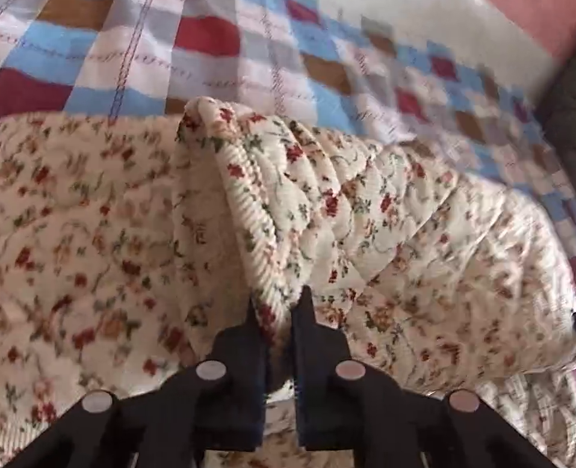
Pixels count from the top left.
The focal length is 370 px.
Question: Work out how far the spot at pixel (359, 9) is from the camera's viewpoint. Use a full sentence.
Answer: The spot at pixel (359, 9) appears at a camera distance of 0.571 m.

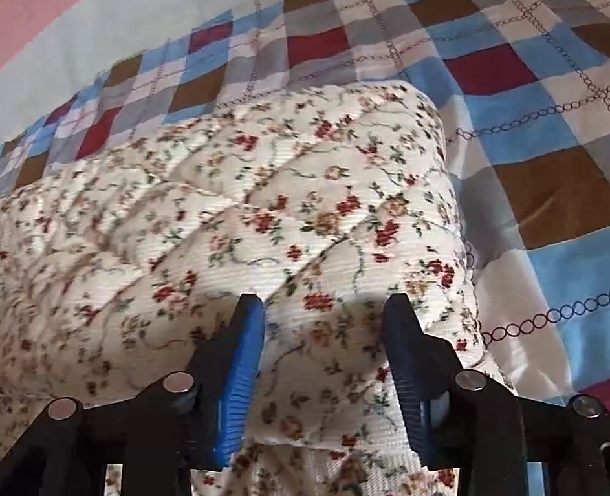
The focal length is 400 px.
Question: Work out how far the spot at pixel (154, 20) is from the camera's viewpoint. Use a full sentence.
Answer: The spot at pixel (154, 20) appears at a camera distance of 0.555 m.

